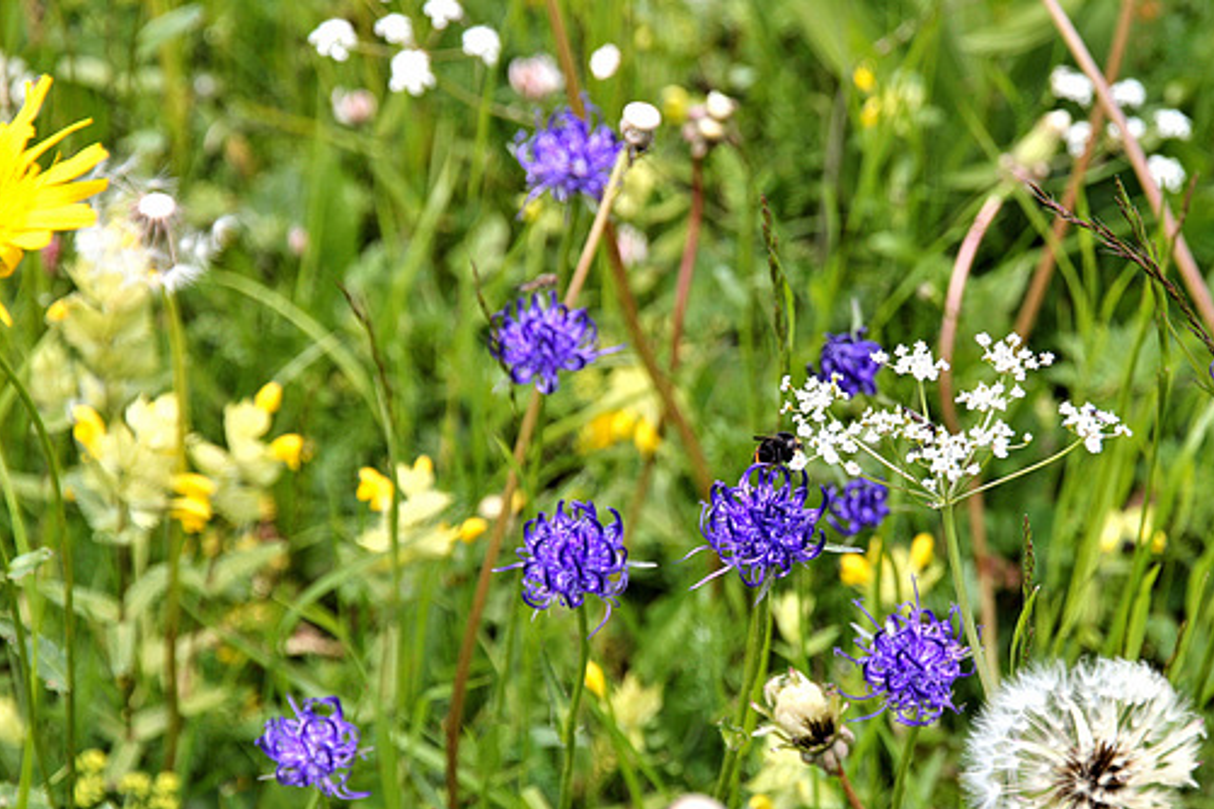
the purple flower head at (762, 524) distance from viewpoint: 0.43 metres
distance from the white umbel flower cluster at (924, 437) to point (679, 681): 0.21 metres
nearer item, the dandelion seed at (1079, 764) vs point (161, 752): the dandelion seed at (1079, 764)
